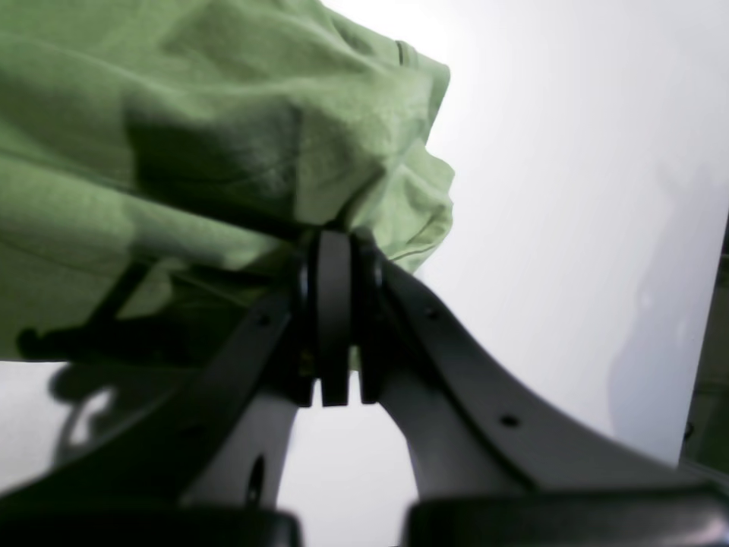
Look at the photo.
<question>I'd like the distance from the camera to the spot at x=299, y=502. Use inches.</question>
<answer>about 9.3 inches</answer>
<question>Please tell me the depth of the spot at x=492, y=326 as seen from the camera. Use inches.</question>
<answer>about 12.5 inches</answer>
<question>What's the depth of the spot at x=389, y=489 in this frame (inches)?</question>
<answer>about 10.8 inches</answer>
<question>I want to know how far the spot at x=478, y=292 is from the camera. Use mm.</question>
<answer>about 304 millimeters</answer>
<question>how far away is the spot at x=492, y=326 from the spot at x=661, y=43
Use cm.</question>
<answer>about 30.9 centimeters</answer>
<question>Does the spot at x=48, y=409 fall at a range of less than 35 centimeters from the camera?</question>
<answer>yes</answer>
